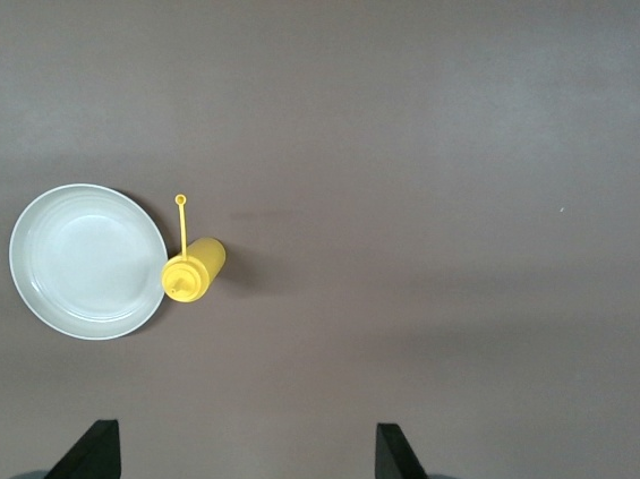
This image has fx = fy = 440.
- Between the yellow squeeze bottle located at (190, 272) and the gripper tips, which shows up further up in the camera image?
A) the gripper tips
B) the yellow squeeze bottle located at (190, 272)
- B)
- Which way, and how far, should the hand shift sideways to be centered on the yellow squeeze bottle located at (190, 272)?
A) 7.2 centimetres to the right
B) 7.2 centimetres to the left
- B)
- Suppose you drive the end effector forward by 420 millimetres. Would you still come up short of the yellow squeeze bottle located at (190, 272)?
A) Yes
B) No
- B)
